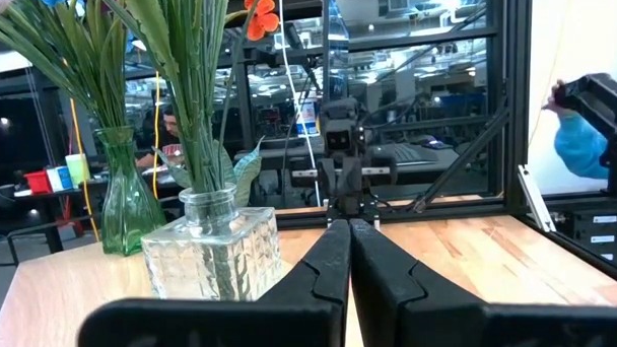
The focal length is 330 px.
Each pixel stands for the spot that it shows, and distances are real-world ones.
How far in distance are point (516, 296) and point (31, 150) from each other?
11.964ft

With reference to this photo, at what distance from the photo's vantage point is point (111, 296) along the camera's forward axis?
0.544 metres

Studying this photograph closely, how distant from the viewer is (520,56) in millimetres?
670

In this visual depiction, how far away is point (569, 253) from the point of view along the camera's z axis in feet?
1.771

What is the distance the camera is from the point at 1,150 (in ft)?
9.416

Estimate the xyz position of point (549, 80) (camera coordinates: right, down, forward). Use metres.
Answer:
(0.568, -0.219, 0.771)

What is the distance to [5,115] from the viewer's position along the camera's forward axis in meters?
2.835

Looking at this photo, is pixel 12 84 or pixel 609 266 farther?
pixel 12 84

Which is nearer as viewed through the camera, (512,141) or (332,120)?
(332,120)

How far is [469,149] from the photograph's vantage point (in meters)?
0.705

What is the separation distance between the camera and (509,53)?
0.678m

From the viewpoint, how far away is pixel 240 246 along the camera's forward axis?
15.8 centimetres

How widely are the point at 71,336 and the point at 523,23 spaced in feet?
3.110

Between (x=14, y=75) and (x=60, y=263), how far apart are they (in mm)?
3042

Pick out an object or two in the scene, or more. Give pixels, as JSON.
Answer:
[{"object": "green glass vase", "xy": [124, 198]}, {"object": "clear cut-glass vase", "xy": [212, 249]}]

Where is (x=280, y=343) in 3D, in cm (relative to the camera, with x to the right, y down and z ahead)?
(-0.3, 1.9, 3.6)

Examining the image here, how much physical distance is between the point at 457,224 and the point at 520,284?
25.5cm
